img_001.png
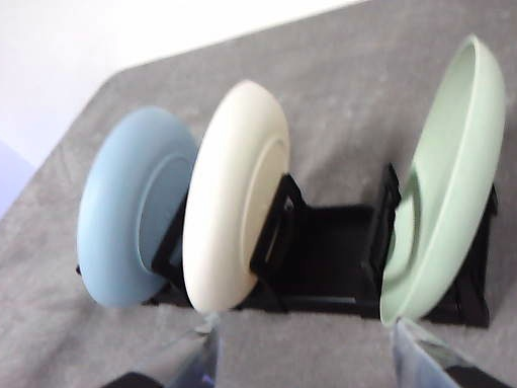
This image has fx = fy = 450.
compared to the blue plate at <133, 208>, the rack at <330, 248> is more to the right in this shot.
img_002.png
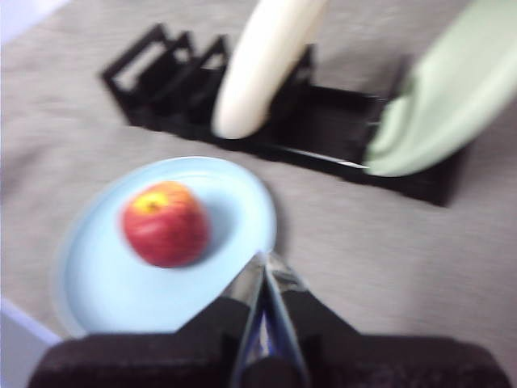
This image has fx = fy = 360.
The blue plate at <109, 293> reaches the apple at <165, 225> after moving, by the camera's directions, 6.2 centimetres right, 6.5 centimetres up and 4.2 centimetres back.
